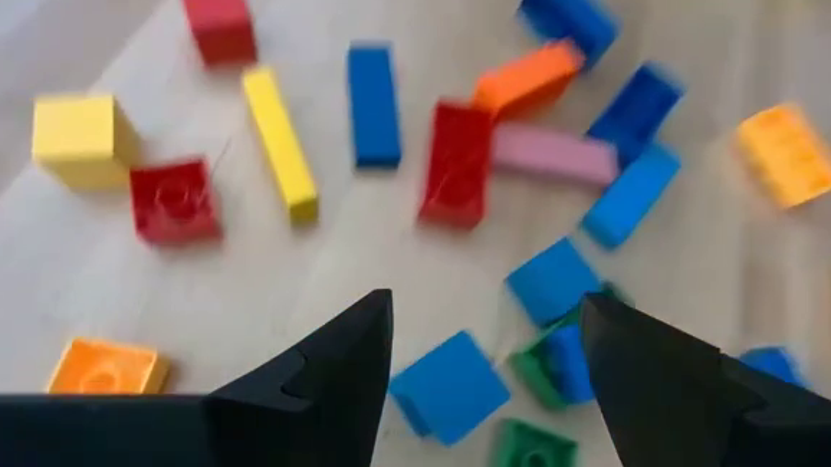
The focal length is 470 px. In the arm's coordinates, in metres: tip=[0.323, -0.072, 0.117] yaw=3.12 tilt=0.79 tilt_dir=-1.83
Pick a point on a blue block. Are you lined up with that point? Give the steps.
Blue block: pixel (449, 391)
Going straight down, the gripper lands at: (419, 354)
Offset right in the picture ≈ 0.010 m
Offset up in the picture ≈ -0.013 m
Picture right, in the arm's axes = (cos(yaw), sin(yaw)) = (cos(3.12), sin(3.12)) = (-1.000, 0.022)
Picture up, in the arm's axes = (-sin(yaw), cos(yaw)) = (-0.022, -1.000)
Move = offset right · picture right + offset up · picture up = 0.010 · (-1.000, 0.022) + (-0.013) · (-0.022, -1.000) = (-0.010, 0.013) m
Goal = tip + move = (0.323, -0.072) + (-0.010, 0.013) = (0.313, -0.059) m
Length of the move = √((-0.010)² + 0.013²) = 0.016 m
Lined up (within 0.02 m)? 0.016 < 0.02, so yes
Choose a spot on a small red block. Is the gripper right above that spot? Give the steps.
Small red block: pixel (171, 188)
Going straight down, the gripper lands at: (419, 354)
Offset right in the picture ≈ -0.107 m
Offset up in the picture ≈ 0.073 m
Picture right, in the arm's axes = (cos(yaw), sin(yaw)) = (cos(3.12), sin(3.12)) = (-1.000, 0.022)
Picture up, in the arm's axes = (-sin(yaw), cos(yaw)) = (-0.022, -1.000)
Move = offset right · picture right + offset up · picture up = -0.107 · (-1.000, 0.022) + 0.073 · (-0.022, -1.000) = (0.105, -0.075) m
Goal = tip + move = (0.323, -0.072) + (0.105, -0.075) = (0.428, -0.147) m
Length of the move = √(0.105² + (-0.075)²) = 0.129 m
Lined up (within 0.02 m)? 0.129 ≥ 0.02, so no
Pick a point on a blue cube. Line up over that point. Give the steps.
Blue cube: pixel (616, 214)
Going straight down, the gripper lands at: (419, 354)
Offset right in the picture ≈ 0.119 m
Offset up in the picture ≈ 0.087 m
Picture right, in the arm's axes = (cos(yaw), sin(yaw)) = (cos(3.12), sin(3.12)) = (-1.000, 0.022)
Picture up, in the arm's axes = (-sin(yaw), cos(yaw)) = (-0.022, -1.000)
Move = offset right · picture right + offset up · picture up = 0.119 · (-1.000, 0.022) + 0.087 · (-0.022, -1.000) = (-0.121, -0.084) m
Goal = tip + move = (0.323, -0.072) + (-0.121, -0.084) = (0.202, -0.156) m
Length of the move = √((-0.121)² + (-0.084)²) = 0.147 m
Lined up before the move (within 0.02 m)? 0.147 ≥ 0.02, so no
